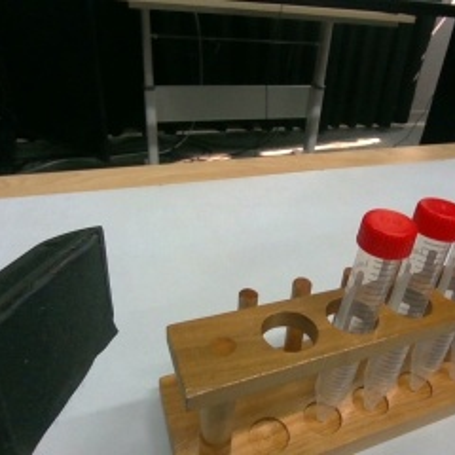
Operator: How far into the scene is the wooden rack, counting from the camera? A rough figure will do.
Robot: The depth is 0.15 m.
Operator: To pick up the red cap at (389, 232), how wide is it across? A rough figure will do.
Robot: About 0.02 m, judging by the image.
